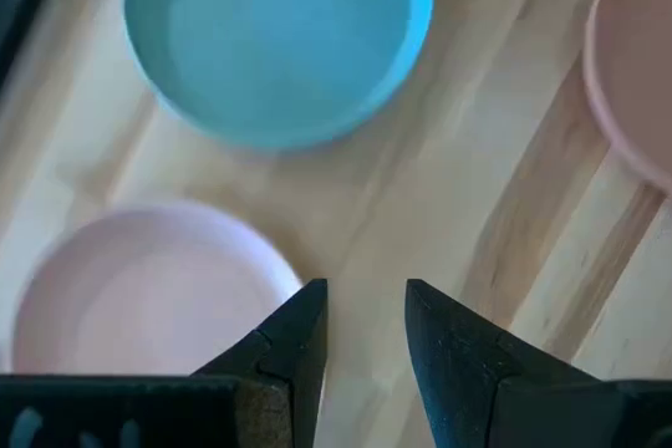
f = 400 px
Judging by the wrist camera, the tool tip reaches alignment with the pale blue plate seen at (275,70) by moving up.
In this image, the pale blue plate seen at (275,70) sits on the gripper's left.
The remaining forward travel before the fingers are even with the pink plate seen at (162,281) is 14.2cm.
In the pointing direction, the distance still to close between the jaws and the pale blue plate seen at (275,70) is 17.8cm.
The left/right displacement of the pink plate seen at (162,281) relative to the tool tip is 12.5cm left.
